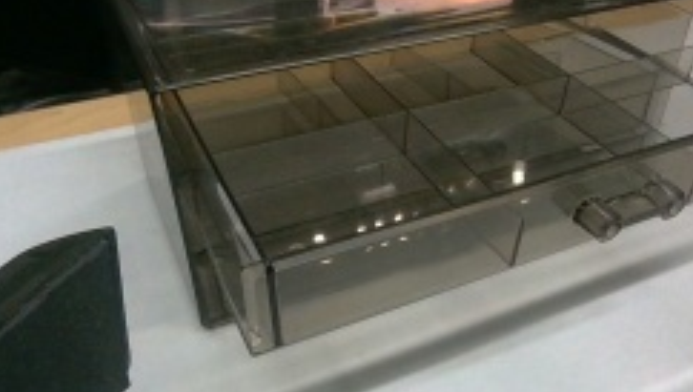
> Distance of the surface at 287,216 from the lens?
About 23.6 centimetres.
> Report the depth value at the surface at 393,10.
About 27.5 centimetres.
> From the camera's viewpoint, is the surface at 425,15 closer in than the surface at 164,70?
No.
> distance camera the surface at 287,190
About 23.2 centimetres.
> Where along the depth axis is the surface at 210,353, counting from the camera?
About 23.9 centimetres.
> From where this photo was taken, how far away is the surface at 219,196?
About 16.7 centimetres.
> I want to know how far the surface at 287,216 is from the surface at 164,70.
About 6.8 centimetres.
